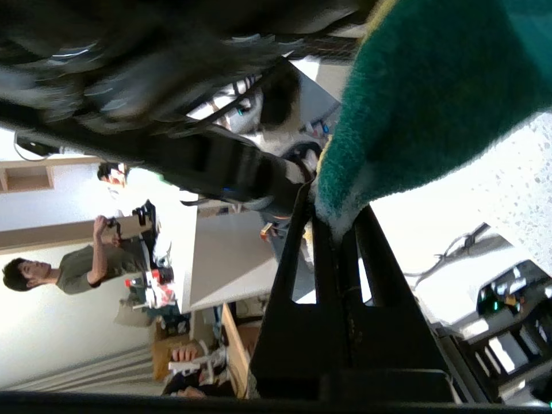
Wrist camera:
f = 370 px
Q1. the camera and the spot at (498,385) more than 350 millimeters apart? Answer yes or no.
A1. yes

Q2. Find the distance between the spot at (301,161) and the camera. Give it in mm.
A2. About 559 millimeters from the camera.

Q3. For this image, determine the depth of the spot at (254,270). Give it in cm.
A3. Its depth is about 184.4 centimeters.

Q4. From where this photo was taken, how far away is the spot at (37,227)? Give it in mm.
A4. Roughly 3467 millimeters.

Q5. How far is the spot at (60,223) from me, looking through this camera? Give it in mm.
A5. The spot at (60,223) sits about 3547 millimeters away.

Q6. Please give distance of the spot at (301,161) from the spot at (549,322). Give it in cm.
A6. Somewhere around 73.2 centimeters.

